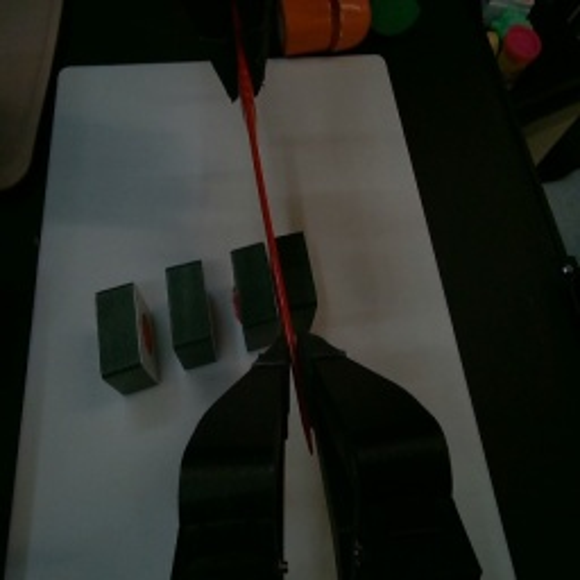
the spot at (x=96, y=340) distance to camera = 18.6 centimeters.
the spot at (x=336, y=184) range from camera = 22.9 centimeters.
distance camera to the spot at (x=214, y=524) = 6.9 centimeters.
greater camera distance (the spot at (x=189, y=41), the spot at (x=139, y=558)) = The spot at (x=189, y=41).
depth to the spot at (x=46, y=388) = 17.7 centimeters.
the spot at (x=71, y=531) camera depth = 15.8 centimeters.
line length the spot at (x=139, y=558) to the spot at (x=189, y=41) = 25.6 centimeters.
